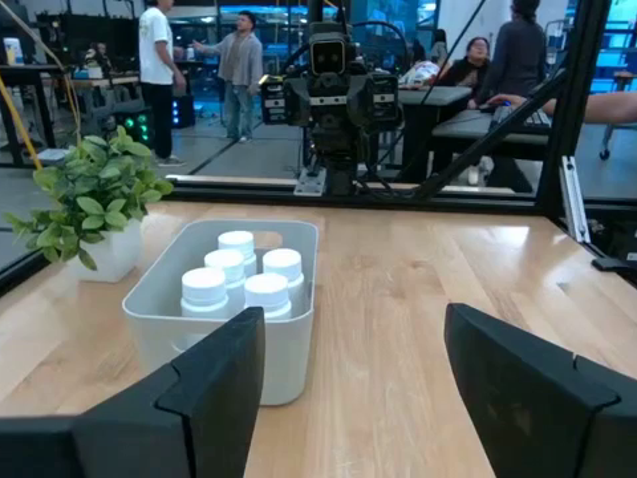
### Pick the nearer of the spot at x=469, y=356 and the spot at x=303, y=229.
the spot at x=469, y=356

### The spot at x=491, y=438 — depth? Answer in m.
0.085 m

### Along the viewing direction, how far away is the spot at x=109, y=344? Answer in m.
0.387 m

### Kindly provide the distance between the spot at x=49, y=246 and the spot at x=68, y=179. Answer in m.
0.069 m

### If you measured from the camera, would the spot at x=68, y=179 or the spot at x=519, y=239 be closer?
the spot at x=68, y=179

